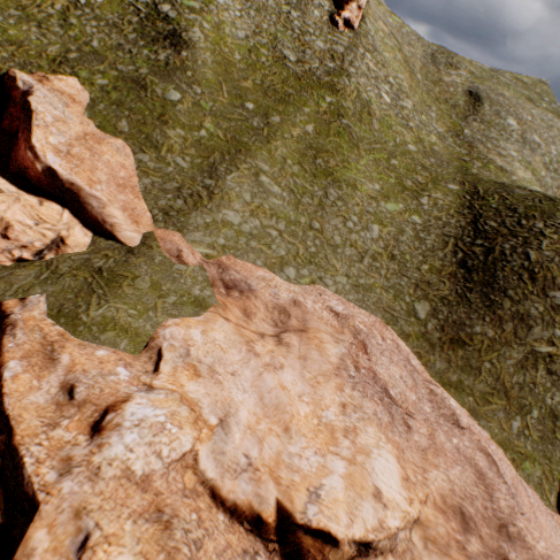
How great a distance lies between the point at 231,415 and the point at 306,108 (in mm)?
30305

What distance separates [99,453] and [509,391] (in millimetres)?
24571

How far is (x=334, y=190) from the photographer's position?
101 feet

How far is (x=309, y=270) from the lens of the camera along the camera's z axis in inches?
1027

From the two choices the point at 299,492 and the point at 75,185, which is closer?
the point at 299,492

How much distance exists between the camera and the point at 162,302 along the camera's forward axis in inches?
844

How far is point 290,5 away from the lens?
147 ft

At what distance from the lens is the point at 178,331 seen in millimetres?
20395

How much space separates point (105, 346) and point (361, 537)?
14960 millimetres

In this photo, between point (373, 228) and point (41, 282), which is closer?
point (41, 282)

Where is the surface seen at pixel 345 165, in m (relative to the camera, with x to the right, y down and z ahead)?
(6.03, -10.39, 33.14)

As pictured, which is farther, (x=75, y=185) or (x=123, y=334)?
(x=75, y=185)

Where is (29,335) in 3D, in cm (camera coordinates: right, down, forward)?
(-1174, 263, 1840)

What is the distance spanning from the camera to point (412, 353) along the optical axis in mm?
24443

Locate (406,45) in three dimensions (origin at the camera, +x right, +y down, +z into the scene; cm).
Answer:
(1999, -3679, 5695)

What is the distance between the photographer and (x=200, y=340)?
2013 cm

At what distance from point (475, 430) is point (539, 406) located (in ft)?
23.1

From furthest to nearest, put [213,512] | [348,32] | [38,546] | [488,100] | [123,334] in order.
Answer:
[488,100] → [348,32] → [123,334] → [213,512] → [38,546]

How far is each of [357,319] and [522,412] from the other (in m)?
13.2

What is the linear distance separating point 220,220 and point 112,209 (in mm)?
6556

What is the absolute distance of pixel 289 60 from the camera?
39.8 meters

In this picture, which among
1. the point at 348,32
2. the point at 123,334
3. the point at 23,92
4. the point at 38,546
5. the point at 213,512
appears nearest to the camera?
the point at 38,546

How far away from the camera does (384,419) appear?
1936 cm
